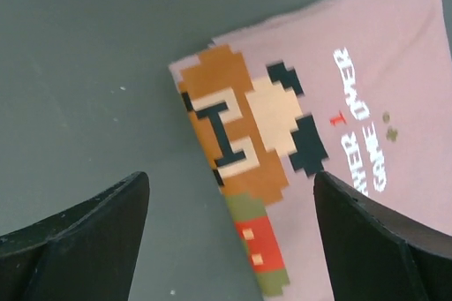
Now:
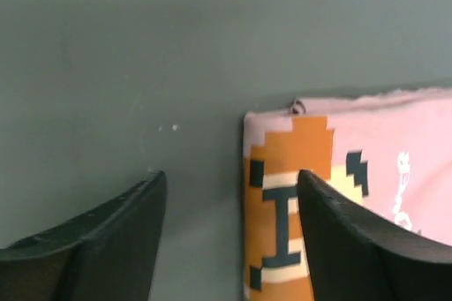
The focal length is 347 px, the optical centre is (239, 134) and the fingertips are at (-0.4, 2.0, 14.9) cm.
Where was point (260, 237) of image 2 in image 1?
[207, 146]
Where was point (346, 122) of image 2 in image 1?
[252, 42]
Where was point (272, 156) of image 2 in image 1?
[192, 86]
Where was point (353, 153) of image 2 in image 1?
[274, 65]
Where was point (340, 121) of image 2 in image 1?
[245, 44]
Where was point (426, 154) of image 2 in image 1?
[371, 43]
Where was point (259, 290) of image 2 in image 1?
[222, 185]
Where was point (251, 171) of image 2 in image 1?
[184, 101]
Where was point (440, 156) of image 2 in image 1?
[391, 41]
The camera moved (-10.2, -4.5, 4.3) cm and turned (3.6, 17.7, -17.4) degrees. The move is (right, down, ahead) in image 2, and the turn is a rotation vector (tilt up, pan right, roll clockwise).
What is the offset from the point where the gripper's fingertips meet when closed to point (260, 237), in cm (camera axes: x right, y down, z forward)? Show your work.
Same point in image 1: (207, 146)
Lens distortion: small
With the camera's turn undone = (207, 146) rotated by (-3.6, -17.7, 17.4) degrees = (87, 141)
Parallax in x = 87 - 260 = -173 px
Pixels from centre = 87 - 239 = -152 px
Depth = (focal length * move right - pixels from centre * move ahead) / parallax = (347 * (-10.2) - (-152) * 4.3) / (-173) = (-3539.4 - (-653.6)) / (-173) = -2885.8 / (-173) = 16.7 cm
Right of the camera = (x - centre x) * depth / focal length = (260 - 239) * 16.7 / 347 = 1.0 cm
Down from the camera = (y - centre y) * depth / focal length = (237 - 134) * 16.7 / 347 = 5.0 cm
From the fingertips = (right, down, depth) - fingertips = (1.0, 5.0, 16.7) - (-0.4, 2.0, 14.9) = (1.4, 3.0, 1.8) cm
Between the fingers? no
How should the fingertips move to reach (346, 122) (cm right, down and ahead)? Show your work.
Same point in image 1: (252, 42)
Lens distortion: small
With the camera's turn undone = (252, 42) rotated by (-3.6, -17.7, 17.4) degrees = (169, 55)
Parallax in x = 169 - 346 = -177 px
Pixels from centre = 169 - 239 = -70 px
Depth = (focal length * move right - pixels from centre * move ahead) / parallax = (347 * (-10.2) - (-70) * 4.3) / (-177) = (-3539.4 - (-301)) / (-177) = -3238.4 / (-177) = 18.3 cm
Right of the camera = (x - centre x) * depth / focal length = (346 - 239) * 18.3 / 347 = 5.6 cm
Down from the camera = (y - centre y) * depth / focal length = (122 - 134) * 18.3 / 347 = -0.6 cm
From the fingertips = (right, down, depth) - fingertips = (5.6, -0.6, 18.3) - (-0.4, 2.0, 14.9) = (6.0, -2.6, 3.4) cm
Between the fingers? no
